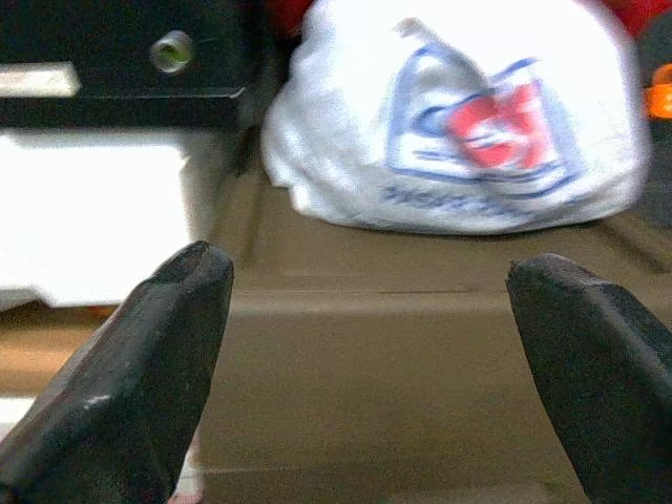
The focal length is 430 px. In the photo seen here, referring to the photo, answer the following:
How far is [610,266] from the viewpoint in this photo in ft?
1.03

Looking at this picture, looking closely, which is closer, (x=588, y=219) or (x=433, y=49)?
(x=433, y=49)

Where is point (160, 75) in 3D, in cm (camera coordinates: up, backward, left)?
(13.3, -33.4, 13.7)

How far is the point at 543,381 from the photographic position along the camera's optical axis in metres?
0.09

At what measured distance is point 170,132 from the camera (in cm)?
37.3

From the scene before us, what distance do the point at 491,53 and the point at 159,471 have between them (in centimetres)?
32.2

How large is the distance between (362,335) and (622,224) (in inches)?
10.00

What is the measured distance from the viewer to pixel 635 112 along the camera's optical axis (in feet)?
1.09

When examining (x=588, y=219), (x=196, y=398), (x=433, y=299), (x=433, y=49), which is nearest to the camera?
(x=196, y=398)

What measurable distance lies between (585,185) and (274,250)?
0.24 metres

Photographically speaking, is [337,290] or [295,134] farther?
[295,134]

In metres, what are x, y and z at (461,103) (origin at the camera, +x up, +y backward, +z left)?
(0.105, -0.315, -0.091)

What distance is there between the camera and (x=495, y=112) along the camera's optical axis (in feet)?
1.02

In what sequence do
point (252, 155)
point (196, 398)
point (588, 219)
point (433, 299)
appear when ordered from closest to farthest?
1. point (196, 398)
2. point (433, 299)
3. point (588, 219)
4. point (252, 155)

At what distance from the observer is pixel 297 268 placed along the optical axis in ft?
0.99

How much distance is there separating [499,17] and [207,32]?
21.1 centimetres

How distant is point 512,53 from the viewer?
0.990ft

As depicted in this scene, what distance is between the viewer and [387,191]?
0.35 meters

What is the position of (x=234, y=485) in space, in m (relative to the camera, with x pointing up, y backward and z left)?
(-0.169, -0.307, 0.073)

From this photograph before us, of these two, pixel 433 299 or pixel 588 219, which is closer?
pixel 433 299

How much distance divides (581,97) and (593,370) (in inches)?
12.18

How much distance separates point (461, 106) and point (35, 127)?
340 mm

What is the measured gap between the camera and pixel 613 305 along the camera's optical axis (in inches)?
2.75
